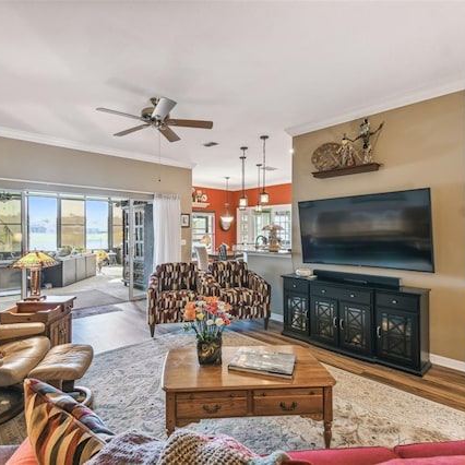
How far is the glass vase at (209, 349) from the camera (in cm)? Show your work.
Edges: (209, 336), (209, 365)
Actual span ~ 20.7 cm
Apparent span = 365 - 336 = 29 px
Focal length ~ 310 px
Distance from the camera = focal length * actual span / apparent span = 310 * 20.7 / 29 = 221.3 cm
